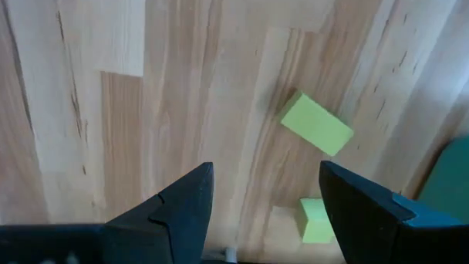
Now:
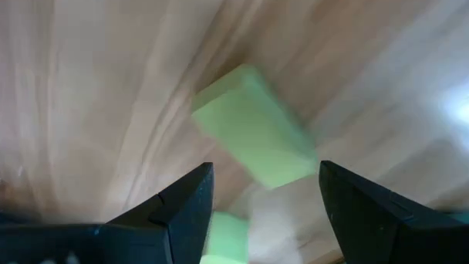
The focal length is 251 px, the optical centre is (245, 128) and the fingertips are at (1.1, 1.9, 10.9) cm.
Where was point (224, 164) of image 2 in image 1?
[302, 148]
